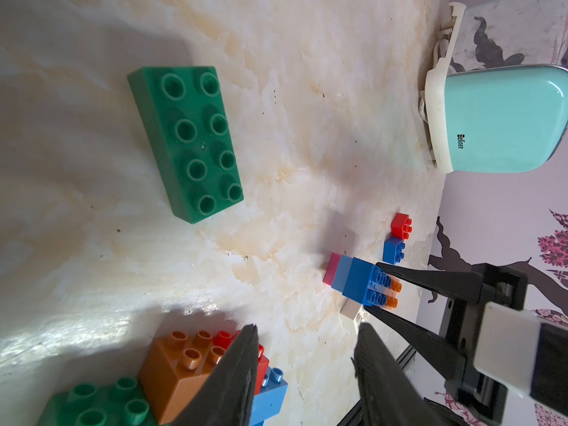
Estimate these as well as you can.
Does moving the small blue brick at (393,247) to the image centre require increasing its x-coordinate? Return JSON.
Answer: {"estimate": "no"}
After rotating the image 180 degrees, does the green brick at (178,95) appear to the left of the small blue brick at (393,247)? Return JSON.
Answer: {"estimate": "no"}
If the green brick at (178,95) were pushed a little toward the left edge of the frame, would it get farther from the centre? Return JSON.
Answer: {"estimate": "yes"}
In 'the small blue brick at (393,247) is ___ the camera than the green brick at (178,95)', which phrase, closer to or farther from, would make the sentence wrong? Return JSON.
Answer: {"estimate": "closer to"}
If the photo were a map with north at the top, would the small blue brick at (393,247) be south of the green brick at (178,95)? Return JSON.
Answer: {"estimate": "yes"}
